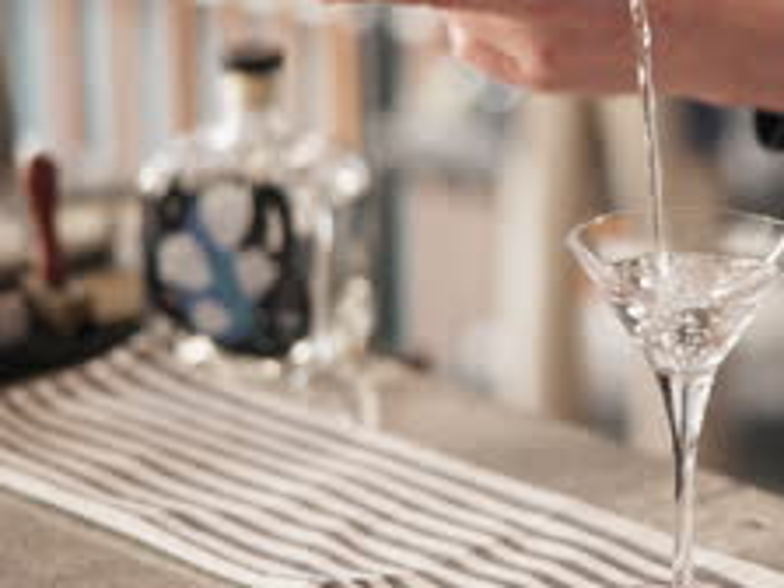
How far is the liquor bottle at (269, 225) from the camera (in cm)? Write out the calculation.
Edge pixels: (256, 39), (256, 359)
True span ≈ 24.3 cm
Span in pixels = 359 - 39 = 320 px
Focal length ≈ 2080 px
Distance = focal length × true span / span in pixels = 2080 × 24.3 / 320 = 157.9 cm
